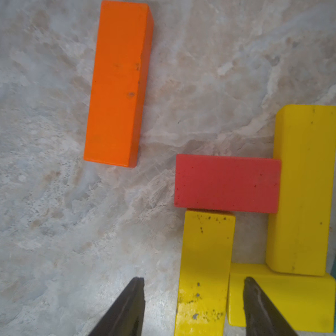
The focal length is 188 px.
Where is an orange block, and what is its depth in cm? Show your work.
Pixel: (118, 84)
Endpoints: (92, 80), (146, 86)
Size in pixels = √((146 - 92)² + (86 - 80)²) = 54 px
True size ≈ 3.2 cm
Distance from the camera = focal length × true size / size in pixels = 188 × 3.2 / 54 = 11.1 cm
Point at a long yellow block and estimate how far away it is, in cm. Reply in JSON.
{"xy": [204, 270], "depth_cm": 11.6}
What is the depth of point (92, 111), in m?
0.116
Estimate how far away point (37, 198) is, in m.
0.134
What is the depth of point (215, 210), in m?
0.122
